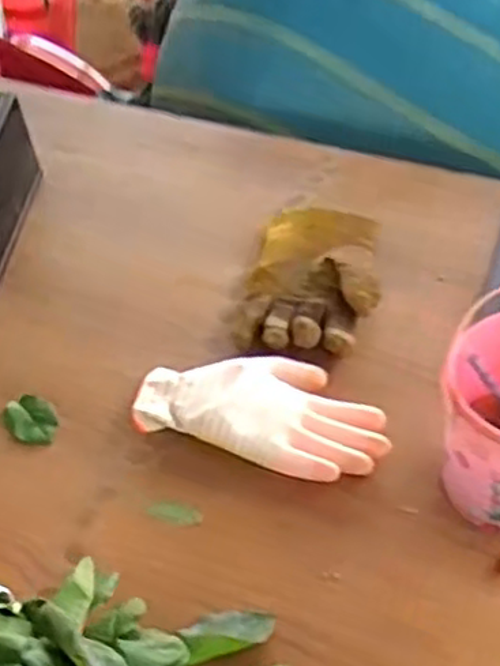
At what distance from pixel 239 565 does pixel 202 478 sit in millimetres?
88

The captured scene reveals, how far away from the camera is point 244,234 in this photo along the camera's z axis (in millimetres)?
1001

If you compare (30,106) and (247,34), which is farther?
(247,34)

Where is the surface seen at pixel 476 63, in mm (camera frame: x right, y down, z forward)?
(288, -338, 1157)

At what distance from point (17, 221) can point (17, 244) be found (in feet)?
0.090

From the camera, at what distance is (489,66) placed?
3.777 ft

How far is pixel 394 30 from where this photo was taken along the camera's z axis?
118.2cm

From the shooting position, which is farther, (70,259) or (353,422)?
(70,259)

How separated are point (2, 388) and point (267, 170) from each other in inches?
15.75

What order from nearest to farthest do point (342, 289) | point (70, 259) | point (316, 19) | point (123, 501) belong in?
point (123, 501), point (342, 289), point (70, 259), point (316, 19)

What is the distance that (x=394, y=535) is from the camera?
0.655 metres

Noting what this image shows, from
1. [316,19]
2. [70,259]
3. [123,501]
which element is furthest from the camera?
[316,19]

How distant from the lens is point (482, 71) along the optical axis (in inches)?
45.56

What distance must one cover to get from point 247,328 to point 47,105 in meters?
0.363

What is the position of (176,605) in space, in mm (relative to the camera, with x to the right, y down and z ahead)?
(-55, 204, 622)

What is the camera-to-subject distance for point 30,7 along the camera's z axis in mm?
1973

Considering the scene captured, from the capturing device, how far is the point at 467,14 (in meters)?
1.150

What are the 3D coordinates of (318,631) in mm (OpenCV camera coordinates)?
(50, 218, 605)

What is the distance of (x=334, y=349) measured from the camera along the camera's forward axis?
769mm

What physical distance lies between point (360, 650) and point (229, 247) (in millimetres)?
528

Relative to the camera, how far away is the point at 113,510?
0.683 m

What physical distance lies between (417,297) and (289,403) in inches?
8.80
